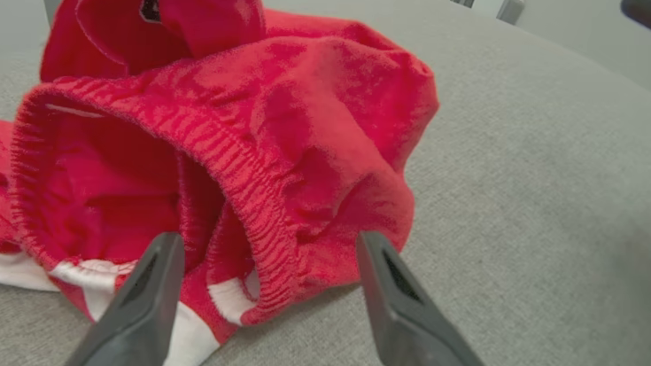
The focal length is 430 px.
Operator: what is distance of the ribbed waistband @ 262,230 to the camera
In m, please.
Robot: Close to 0.130 m.
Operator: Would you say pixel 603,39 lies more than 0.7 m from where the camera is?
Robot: yep
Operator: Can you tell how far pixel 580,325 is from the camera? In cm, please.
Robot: Somewhere near 21.7 cm.
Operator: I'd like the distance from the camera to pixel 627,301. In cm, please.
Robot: Somewhere near 24.1 cm.
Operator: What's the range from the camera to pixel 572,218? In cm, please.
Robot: About 28.0 cm.
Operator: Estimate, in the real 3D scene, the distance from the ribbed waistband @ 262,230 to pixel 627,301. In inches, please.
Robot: roughly 8.5 in
